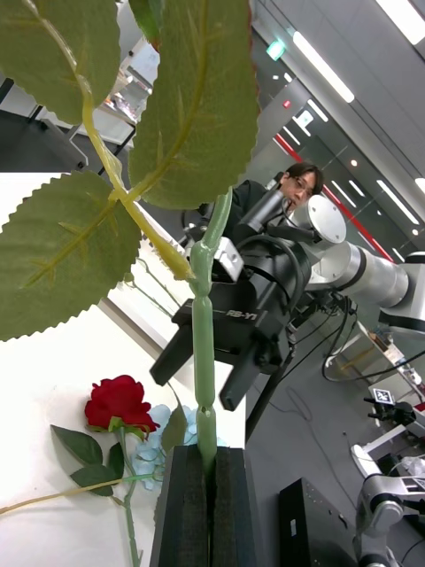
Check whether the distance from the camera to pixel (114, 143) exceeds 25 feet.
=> No
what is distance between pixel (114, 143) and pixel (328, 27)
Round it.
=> 9 feet
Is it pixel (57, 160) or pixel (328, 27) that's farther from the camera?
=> Pixel (328, 27)
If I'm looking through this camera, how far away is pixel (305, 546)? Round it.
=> 5 feet
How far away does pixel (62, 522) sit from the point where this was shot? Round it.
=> 1 foot
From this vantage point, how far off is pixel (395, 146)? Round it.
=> 15 feet
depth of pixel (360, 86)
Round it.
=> 13 feet
